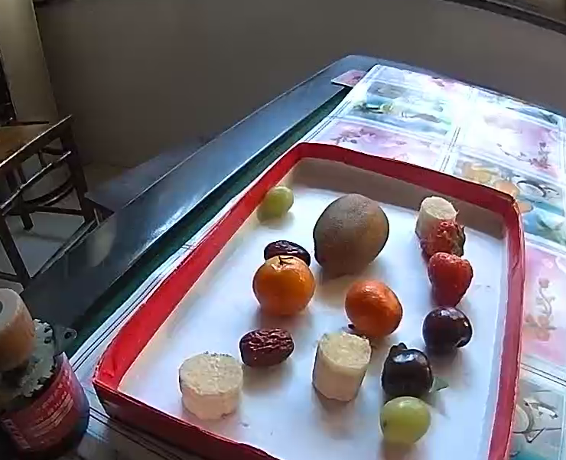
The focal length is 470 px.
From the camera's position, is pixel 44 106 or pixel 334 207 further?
pixel 44 106

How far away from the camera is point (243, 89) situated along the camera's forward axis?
5.210ft

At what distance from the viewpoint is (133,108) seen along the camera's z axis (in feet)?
5.87

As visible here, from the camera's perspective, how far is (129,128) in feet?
6.09

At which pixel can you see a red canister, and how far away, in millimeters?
(39,415), 182 millimeters

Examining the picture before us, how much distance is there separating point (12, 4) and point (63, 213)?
87.0 cm

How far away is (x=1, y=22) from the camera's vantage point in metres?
1.39

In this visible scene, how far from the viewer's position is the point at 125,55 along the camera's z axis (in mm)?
1671

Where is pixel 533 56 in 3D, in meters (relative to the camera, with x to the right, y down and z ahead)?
(0.711, -0.536, 1.158)

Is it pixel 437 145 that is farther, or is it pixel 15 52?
pixel 15 52

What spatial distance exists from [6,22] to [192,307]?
169.6 cm

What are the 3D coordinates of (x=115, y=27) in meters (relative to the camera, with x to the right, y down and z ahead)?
(-0.604, -0.809, 1.615)

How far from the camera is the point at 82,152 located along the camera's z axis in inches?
78.74

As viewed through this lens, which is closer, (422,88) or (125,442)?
(125,442)

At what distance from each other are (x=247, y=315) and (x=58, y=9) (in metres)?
1.90

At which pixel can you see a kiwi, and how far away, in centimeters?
(350,233), 30.2 centimeters

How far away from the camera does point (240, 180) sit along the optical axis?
0.43 metres

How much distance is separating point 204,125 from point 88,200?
84.4cm

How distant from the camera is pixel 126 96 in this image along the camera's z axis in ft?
5.80
